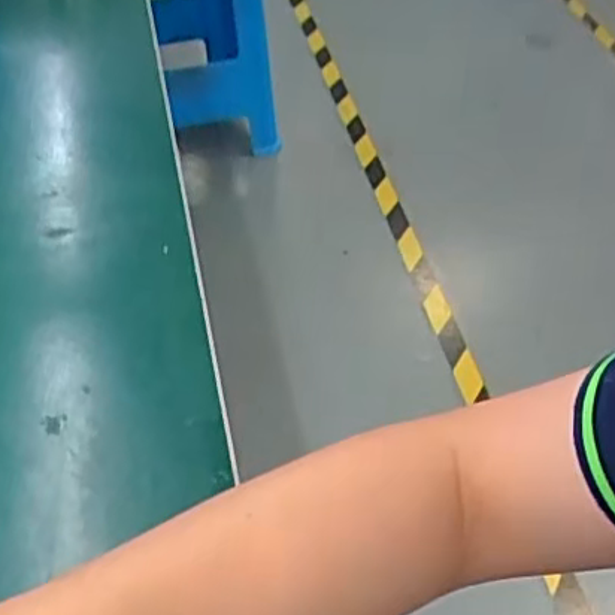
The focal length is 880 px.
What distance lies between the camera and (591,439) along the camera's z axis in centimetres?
31.2

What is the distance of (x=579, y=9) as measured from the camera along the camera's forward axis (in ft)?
7.95

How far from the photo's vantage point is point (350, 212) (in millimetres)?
1762

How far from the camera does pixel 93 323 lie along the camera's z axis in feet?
1.51

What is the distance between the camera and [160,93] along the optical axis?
2.182 ft

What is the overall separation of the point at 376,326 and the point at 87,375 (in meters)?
1.16

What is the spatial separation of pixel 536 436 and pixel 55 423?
22.0cm

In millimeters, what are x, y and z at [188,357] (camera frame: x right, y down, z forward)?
(-61, 26, 449)

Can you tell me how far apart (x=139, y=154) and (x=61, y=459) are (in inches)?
10.10

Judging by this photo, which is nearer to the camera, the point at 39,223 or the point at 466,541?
the point at 466,541

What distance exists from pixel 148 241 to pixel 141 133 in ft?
0.43

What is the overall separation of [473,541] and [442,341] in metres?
1.23

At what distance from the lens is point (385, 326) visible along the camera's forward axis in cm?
156.8

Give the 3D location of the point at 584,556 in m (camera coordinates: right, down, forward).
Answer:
(0.109, 0.099, 0.351)

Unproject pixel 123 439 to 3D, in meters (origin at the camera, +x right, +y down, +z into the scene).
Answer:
(-0.088, 0.063, 0.410)

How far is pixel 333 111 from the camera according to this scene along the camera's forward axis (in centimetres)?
208.3

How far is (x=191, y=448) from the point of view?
1.320 ft

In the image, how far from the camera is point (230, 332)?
1.55 meters

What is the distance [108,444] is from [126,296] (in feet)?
0.34
